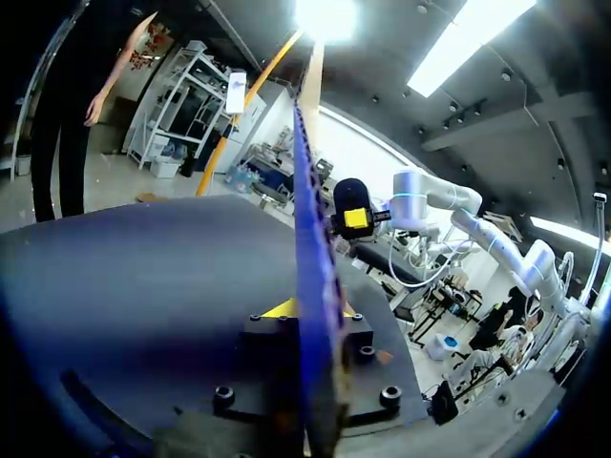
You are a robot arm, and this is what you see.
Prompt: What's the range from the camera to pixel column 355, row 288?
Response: ~564 mm.

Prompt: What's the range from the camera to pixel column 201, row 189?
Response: ~980 mm.

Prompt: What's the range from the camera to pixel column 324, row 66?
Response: ~3248 mm.

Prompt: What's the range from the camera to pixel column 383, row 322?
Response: ~453 mm.

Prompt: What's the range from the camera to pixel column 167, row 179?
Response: ~2277 mm.

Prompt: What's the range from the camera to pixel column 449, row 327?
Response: ~3140 mm.

